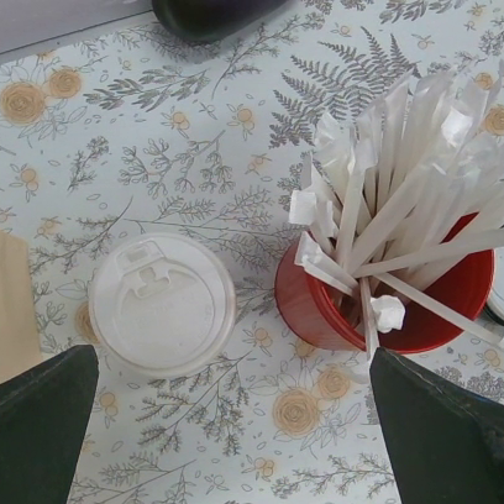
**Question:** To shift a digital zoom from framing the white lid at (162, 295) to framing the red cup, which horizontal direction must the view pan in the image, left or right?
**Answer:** right

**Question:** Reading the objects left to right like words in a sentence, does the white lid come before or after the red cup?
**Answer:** before

